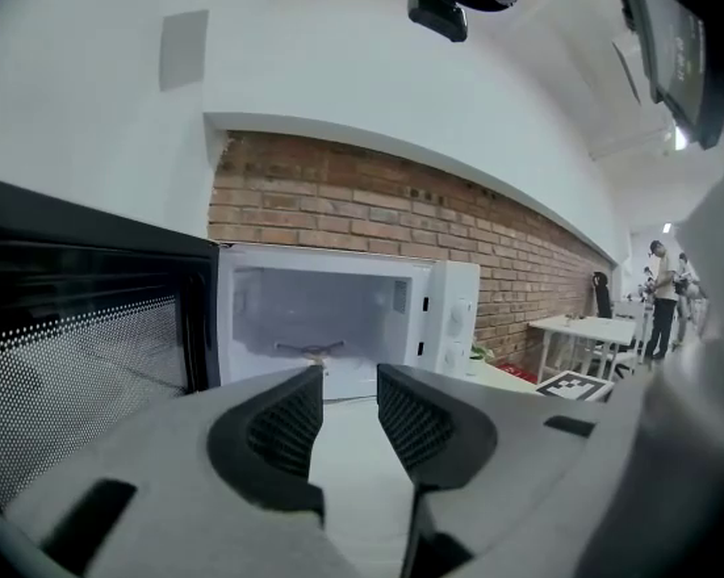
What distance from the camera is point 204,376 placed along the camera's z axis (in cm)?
19.7

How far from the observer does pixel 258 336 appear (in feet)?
1.47

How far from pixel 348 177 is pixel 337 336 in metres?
0.53

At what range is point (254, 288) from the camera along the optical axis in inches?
17.95

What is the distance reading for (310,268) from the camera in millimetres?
271

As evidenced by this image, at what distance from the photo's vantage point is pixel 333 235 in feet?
2.09

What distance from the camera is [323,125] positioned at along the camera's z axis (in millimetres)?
470

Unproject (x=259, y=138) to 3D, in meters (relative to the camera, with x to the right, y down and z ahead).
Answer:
(-0.349, -0.513, 0.517)

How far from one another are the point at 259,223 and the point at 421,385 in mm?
637

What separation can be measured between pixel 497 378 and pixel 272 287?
2.014 ft

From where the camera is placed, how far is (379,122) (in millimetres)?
492

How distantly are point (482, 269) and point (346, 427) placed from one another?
0.90m

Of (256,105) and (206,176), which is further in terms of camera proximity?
(206,176)

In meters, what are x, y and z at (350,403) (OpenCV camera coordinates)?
(-0.018, 0.196, 0.315)

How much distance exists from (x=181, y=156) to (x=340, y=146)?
51.7 cm

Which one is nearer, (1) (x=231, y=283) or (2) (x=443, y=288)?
(1) (x=231, y=283)

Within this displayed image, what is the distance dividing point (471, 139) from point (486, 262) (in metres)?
0.56

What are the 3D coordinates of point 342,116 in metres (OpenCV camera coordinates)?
(-0.052, -0.505, 0.455)

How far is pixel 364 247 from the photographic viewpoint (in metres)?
0.68

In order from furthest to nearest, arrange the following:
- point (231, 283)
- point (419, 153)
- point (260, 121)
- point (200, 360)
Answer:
1. point (419, 153)
2. point (260, 121)
3. point (231, 283)
4. point (200, 360)

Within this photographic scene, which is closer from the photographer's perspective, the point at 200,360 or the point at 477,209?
the point at 200,360

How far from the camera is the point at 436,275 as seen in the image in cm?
32.1

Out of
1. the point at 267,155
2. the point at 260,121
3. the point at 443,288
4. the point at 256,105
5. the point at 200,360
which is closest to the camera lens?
the point at 200,360
